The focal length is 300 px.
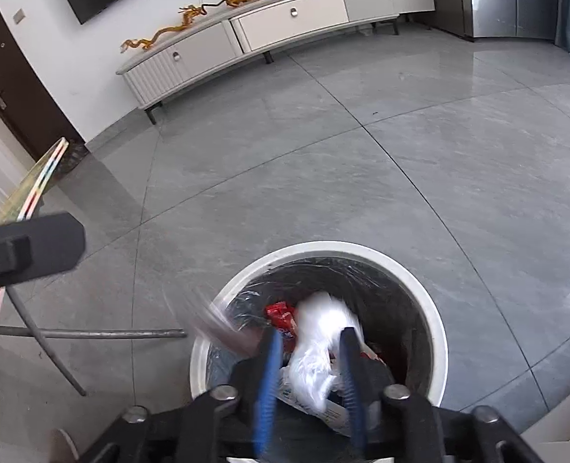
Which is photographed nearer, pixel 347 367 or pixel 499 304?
pixel 347 367

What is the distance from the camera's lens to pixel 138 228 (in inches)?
36.78

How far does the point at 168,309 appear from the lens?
68.1 cm

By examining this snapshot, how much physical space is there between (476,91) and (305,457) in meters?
1.23

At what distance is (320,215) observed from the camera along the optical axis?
0.71 m

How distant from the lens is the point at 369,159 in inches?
30.83

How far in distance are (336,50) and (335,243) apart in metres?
1.51

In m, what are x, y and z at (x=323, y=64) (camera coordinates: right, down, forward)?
(0.176, -0.844, 1.316)

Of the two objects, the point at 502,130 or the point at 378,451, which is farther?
the point at 502,130

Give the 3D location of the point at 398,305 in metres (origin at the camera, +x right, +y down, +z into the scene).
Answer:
(0.120, 0.077, 0.293)

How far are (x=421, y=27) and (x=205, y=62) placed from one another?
1354 millimetres

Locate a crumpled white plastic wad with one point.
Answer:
(321, 345)

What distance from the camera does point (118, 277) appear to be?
820 millimetres

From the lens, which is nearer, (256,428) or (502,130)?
(256,428)

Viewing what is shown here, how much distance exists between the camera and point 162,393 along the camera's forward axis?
1.760 ft

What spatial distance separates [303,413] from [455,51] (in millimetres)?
1646

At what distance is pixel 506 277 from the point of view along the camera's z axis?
47.3 cm

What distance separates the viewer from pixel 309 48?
60.42 inches
